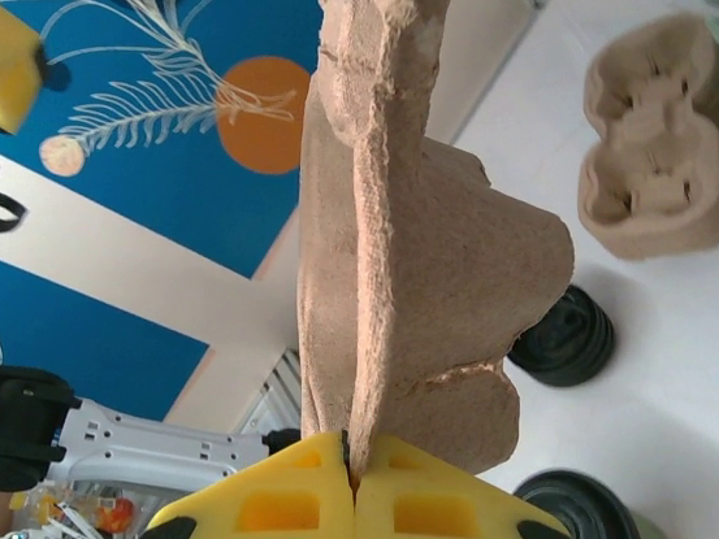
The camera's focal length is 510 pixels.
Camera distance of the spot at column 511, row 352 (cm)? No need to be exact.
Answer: Around 48 centimeters.
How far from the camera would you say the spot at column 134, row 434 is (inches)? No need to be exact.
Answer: Around 19 inches.
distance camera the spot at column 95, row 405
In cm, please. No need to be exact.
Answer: Around 47 centimeters.
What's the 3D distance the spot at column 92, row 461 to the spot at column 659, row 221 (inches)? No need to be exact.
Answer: Around 20 inches.
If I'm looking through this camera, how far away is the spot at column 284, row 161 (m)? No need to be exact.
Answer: Around 0.76 meters.
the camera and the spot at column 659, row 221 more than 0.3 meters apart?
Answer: Yes.
